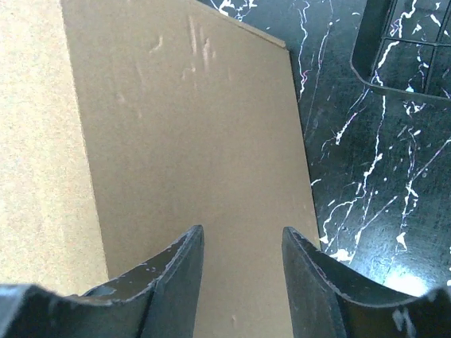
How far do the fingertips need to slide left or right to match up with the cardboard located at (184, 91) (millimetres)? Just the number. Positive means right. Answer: -30
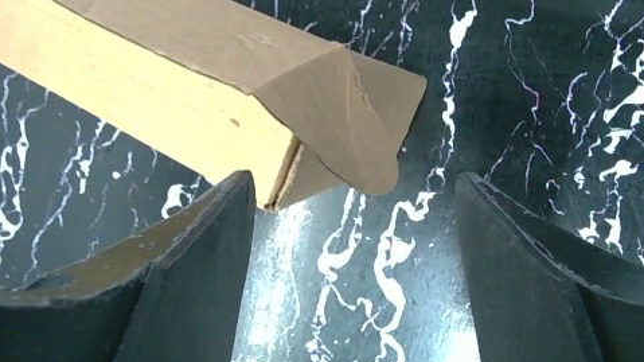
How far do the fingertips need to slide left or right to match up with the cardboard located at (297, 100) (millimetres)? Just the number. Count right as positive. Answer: -17
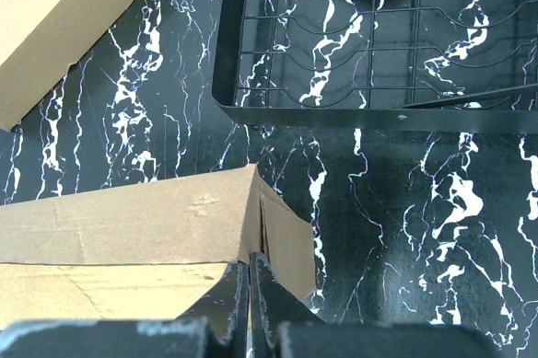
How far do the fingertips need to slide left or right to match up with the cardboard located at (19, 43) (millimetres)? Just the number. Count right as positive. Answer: -246
